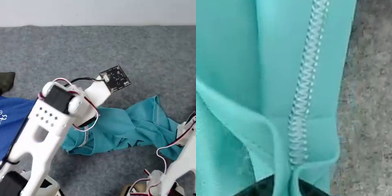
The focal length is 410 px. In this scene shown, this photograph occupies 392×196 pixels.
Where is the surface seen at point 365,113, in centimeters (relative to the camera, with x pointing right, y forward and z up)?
(3.5, 20.0, -0.8)

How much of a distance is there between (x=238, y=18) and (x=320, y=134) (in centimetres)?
5.5

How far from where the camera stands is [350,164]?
0.690ft

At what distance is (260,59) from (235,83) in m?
0.015

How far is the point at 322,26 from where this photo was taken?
155mm

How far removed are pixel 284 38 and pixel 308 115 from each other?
3.0 centimetres

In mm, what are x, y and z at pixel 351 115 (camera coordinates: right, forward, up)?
(29, 201, -9)

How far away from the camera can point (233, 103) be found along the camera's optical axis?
15.5cm

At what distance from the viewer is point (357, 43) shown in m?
0.189

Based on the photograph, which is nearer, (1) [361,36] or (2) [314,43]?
(2) [314,43]

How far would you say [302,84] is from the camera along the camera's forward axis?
0.515 ft

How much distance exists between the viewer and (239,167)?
177mm

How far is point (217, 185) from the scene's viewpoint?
17.5 cm

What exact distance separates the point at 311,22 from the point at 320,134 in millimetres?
42

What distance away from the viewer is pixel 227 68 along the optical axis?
163 mm

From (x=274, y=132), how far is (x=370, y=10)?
7.4cm

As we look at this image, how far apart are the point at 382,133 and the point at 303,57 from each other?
0.232 feet

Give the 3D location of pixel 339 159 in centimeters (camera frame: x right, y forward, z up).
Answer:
(2.4, 21.0, -3.2)

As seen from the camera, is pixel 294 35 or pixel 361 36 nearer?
pixel 294 35

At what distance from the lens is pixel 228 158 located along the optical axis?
0.175 metres
